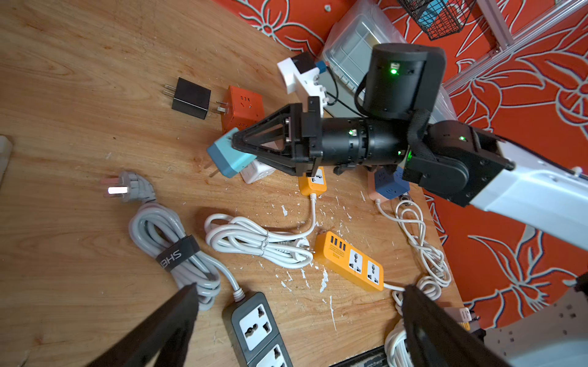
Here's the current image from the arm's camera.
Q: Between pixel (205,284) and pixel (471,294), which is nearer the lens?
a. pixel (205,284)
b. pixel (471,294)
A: a
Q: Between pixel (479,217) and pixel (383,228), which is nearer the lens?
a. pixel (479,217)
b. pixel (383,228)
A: b
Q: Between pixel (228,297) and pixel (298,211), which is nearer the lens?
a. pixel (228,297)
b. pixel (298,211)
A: a
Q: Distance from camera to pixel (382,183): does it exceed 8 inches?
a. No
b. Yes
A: b
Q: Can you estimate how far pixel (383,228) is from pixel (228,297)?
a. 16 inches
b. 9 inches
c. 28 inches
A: a
